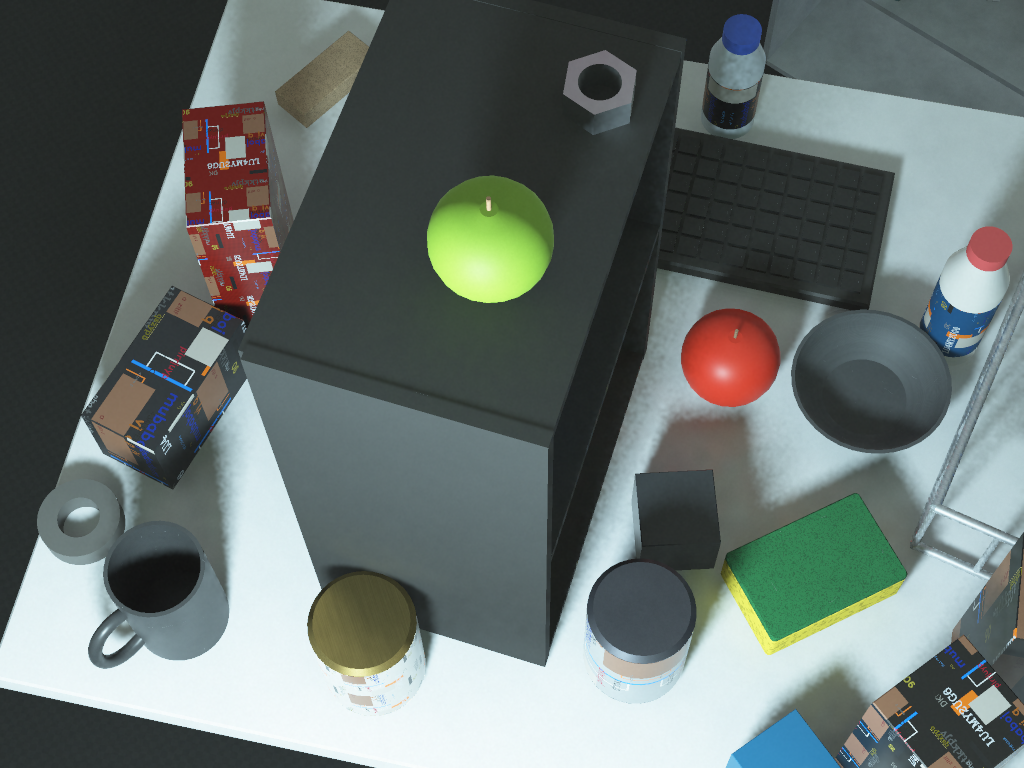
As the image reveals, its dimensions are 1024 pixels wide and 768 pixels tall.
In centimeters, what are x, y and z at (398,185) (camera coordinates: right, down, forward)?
(-6.3, -11.1, 95.7)

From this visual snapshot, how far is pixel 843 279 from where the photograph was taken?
136.6cm

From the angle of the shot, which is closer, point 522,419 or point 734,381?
point 522,419

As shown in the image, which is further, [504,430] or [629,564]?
[629,564]

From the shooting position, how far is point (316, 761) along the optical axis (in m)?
2.097

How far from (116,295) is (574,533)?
1.269 metres

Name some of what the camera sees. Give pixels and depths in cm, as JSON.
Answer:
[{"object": "can", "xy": [638, 630], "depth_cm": 114.7}, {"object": "mug", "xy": [159, 584], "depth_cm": 127.7}]

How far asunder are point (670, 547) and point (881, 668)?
179 mm

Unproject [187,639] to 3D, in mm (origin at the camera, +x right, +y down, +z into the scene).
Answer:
(-231, 182, 1219)

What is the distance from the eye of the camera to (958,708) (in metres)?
1.033

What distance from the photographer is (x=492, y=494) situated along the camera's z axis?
972mm

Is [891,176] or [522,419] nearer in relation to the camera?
[522,419]

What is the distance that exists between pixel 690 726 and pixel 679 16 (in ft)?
5.138

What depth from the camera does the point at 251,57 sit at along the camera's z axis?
148.8cm

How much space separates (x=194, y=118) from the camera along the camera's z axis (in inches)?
48.91

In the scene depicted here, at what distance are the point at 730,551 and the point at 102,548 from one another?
0.465 meters

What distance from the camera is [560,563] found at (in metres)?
1.274

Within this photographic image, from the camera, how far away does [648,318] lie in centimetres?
129.3
